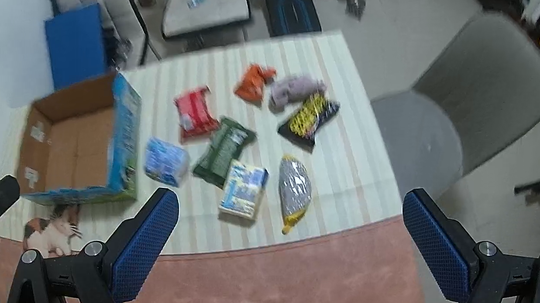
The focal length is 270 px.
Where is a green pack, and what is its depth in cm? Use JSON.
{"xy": [228, 140], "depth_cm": 51.3}
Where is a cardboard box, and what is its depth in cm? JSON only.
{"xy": [77, 154], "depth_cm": 52.2}
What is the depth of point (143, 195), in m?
0.491
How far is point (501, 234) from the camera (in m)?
1.025
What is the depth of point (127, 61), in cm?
105.5
